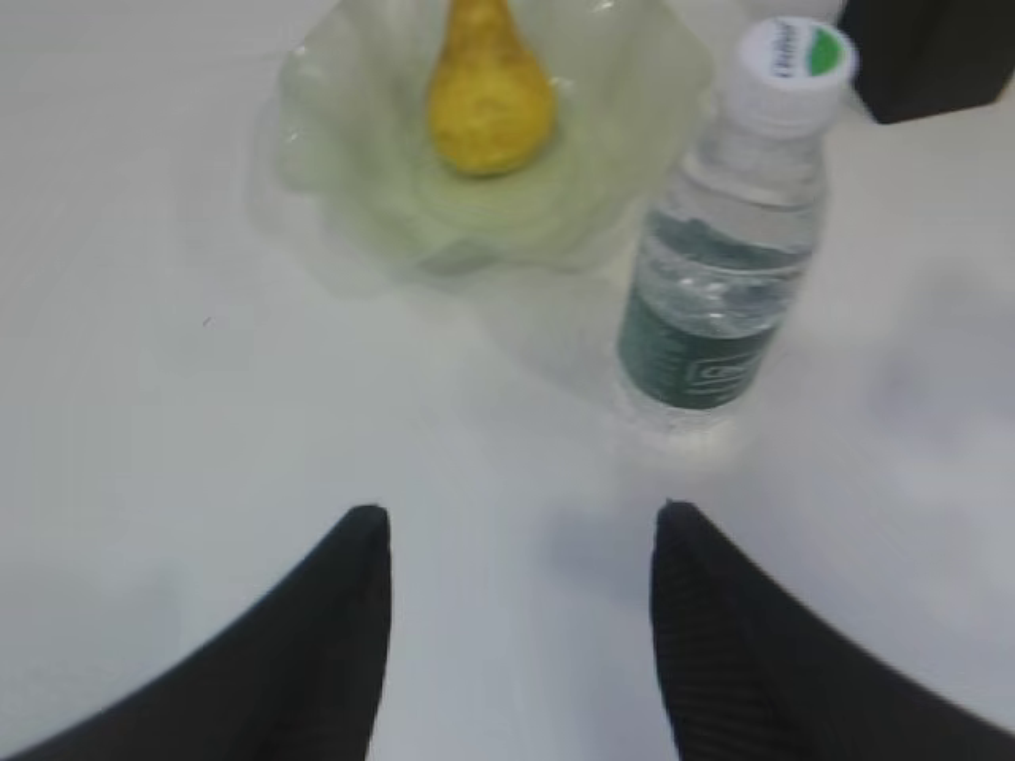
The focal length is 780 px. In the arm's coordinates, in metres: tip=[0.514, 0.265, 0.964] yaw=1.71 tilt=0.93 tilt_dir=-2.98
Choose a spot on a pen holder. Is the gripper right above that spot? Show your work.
Pen holder: at (936, 54)
Where the gripper would land: (529, 726)
Gap right in the image ≈ 0.208 m
Gap up in the image ≈ 0.307 m
Image right, in the arm's axes = (cos(yaw), sin(yaw)) = (cos(1.71), sin(1.71)) = (-0.139, 0.990)
Image up, in the arm's axes = (-sin(yaw), cos(yaw)) = (-0.990, -0.139)
Move = gap right · image right + gap up · image up = 0.208 · (-0.139, 0.990) + 0.307 · (-0.990, -0.139) = (-0.333, 0.163) m
New position = tip + move = (0.514, 0.265) + (-0.333, 0.163) = (0.181, 0.428) m
Distance to move = √((-0.333)² + 0.163²) = 0.371 m
Lined up (within 0.02 m)? 0.371 ≥ 0.02, so no
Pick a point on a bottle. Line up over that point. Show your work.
Bottle: at (722, 270)
Where the gripper would land: (529, 726)
Gap right in the image ≈ 0.062 m
Gap up in the image ≈ 0.120 m
Image right, in the arm's axes = (cos(yaw), sin(yaw)) = (cos(1.71), sin(1.71)) = (-0.139, 0.990)
Image up, in the arm's axes = (-sin(yaw), cos(yaw)) = (-0.990, -0.139)
Move = gap right · image right + gap up · image up = 0.062 · (-0.139, 0.990) + 0.120 · (-0.990, -0.139) = (-0.127, 0.045) m
New position = tip + move = (0.514, 0.265) + (-0.127, 0.045) = (0.387, 0.310) m
Distance to move = √((-0.127)² + 0.045²) = 0.135 m
Lined up already (within 0.02 m)? 0.135 ≥ 0.02, so no
